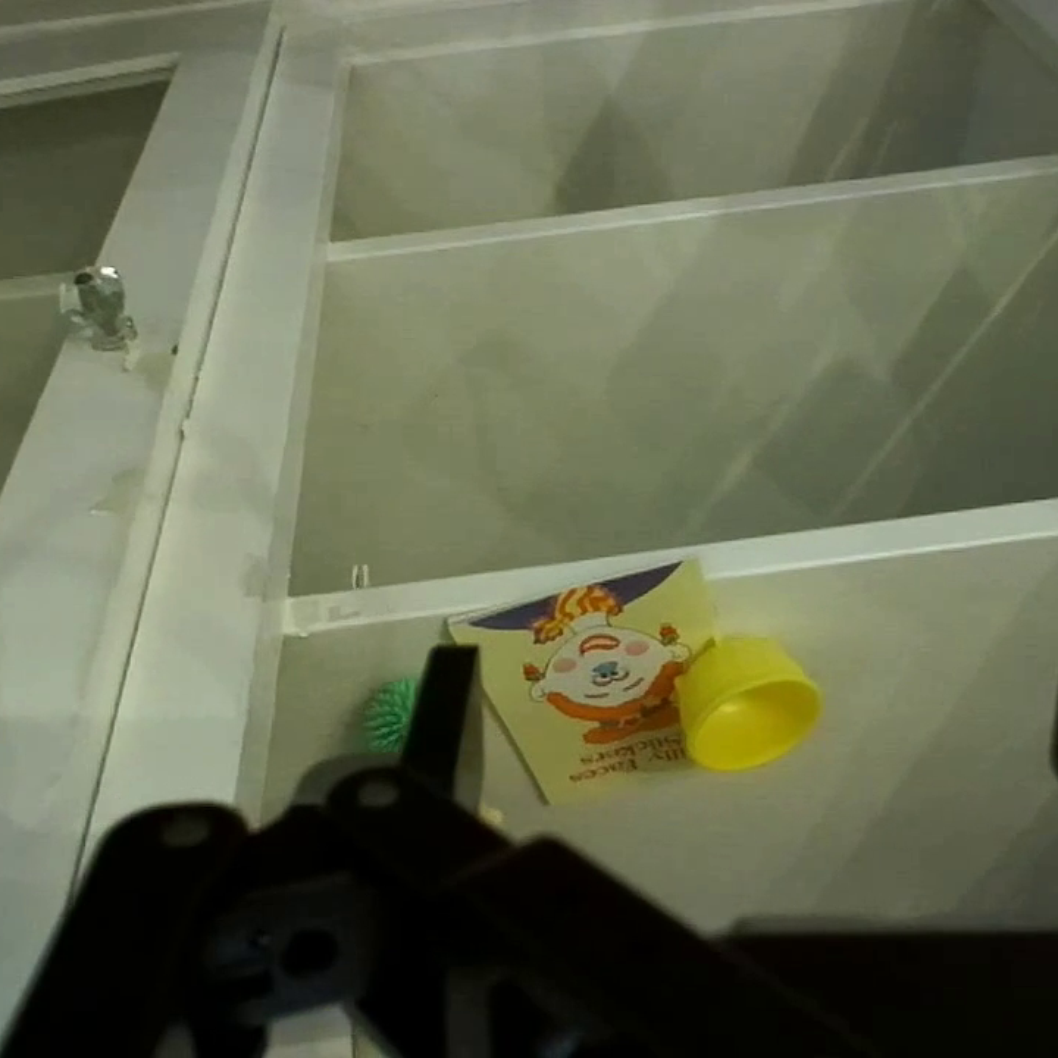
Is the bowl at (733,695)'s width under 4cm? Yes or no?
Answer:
no
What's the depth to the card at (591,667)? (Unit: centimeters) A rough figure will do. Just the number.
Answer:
46
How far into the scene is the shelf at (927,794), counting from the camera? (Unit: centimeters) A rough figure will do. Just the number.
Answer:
57
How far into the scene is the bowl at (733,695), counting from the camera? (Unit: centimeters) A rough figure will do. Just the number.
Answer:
42
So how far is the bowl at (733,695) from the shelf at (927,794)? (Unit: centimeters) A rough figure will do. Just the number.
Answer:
20
